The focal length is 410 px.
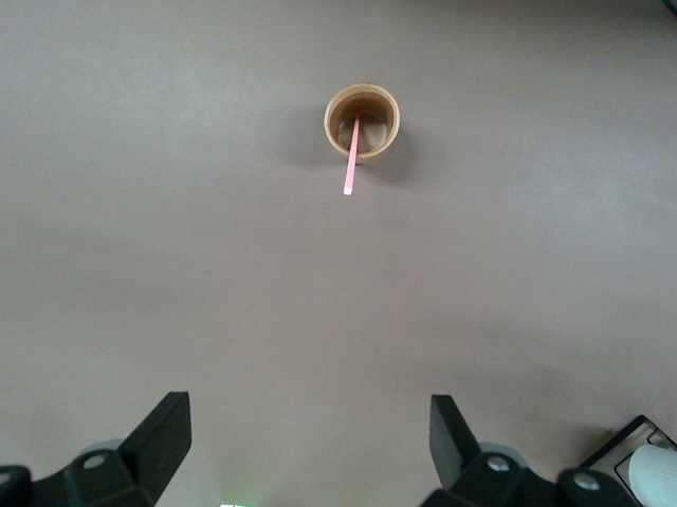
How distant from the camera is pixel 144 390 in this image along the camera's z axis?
65.2cm

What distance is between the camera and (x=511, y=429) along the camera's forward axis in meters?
0.64

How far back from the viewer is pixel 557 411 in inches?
24.66

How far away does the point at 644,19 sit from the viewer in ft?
1.75

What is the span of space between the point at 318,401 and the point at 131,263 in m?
0.36

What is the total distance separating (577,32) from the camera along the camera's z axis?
540mm

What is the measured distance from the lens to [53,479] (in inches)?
4.13

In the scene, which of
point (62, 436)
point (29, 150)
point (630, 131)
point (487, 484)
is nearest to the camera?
point (487, 484)

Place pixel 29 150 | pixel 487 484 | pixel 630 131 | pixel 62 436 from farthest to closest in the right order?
pixel 62 436, pixel 29 150, pixel 630 131, pixel 487 484

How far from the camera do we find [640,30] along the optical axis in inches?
21.14

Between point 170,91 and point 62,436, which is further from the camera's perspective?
point 62,436

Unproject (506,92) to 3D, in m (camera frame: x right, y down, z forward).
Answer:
(0.226, -0.223, 0.557)

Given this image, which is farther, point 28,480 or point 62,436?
point 62,436

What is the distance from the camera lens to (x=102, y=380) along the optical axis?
0.65 m

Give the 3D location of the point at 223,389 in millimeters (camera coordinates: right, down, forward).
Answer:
(-186, 212, 645)

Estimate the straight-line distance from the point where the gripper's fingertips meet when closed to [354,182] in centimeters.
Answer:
45.4

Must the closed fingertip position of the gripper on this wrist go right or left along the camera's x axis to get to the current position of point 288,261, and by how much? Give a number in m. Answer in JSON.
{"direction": "left", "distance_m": 0.068}

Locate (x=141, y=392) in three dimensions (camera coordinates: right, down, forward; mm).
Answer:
(-321, 221, 652)

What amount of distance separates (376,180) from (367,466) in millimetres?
454

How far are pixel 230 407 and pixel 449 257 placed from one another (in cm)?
41.5

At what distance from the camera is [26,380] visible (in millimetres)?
658

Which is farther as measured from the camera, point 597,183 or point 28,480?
point 597,183

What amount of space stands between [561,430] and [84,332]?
763 millimetres

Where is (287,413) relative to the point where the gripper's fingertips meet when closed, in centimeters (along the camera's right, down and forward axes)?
(-7.5, 19.2, 48.3)

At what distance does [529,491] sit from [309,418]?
1.944 ft

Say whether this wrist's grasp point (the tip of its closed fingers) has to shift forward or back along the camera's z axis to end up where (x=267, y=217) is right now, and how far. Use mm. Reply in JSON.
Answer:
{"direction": "forward", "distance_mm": 435}

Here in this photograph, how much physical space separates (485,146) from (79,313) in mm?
660
